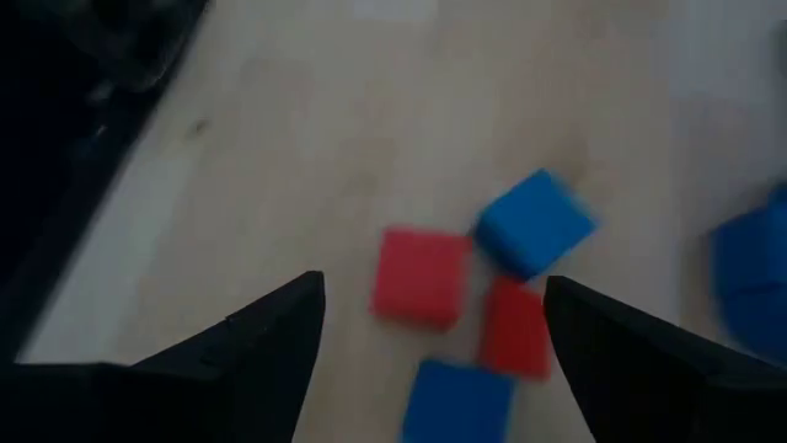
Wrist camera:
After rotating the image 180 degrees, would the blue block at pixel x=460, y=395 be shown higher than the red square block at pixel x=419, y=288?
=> Yes.
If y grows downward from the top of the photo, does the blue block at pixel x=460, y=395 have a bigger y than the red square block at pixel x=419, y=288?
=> Yes.
